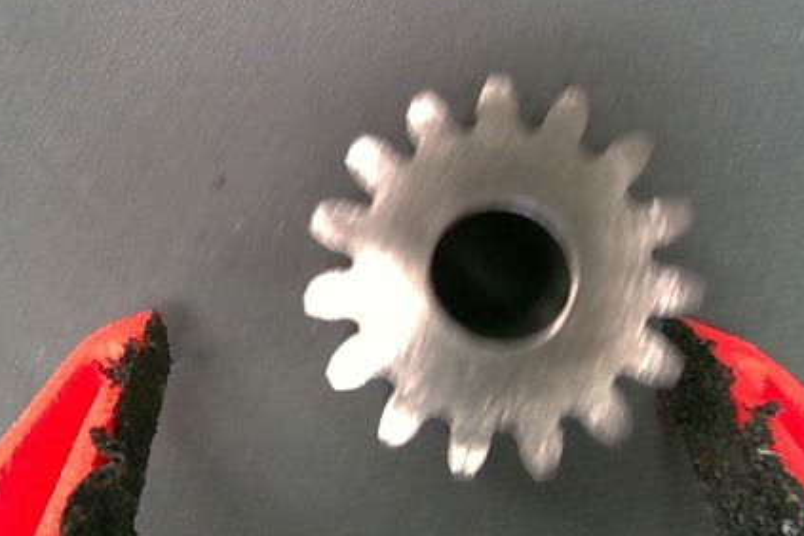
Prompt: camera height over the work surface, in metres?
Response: 0.105 meters

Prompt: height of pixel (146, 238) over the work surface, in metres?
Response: 0.000 meters

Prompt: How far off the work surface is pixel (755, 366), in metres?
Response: 0.020 meters

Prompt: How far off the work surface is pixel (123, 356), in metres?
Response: 0.022 meters

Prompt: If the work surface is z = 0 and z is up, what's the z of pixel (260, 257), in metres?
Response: 0.000 meters

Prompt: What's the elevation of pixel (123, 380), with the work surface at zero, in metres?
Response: 0.025 meters

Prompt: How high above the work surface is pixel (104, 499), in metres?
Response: 0.034 meters

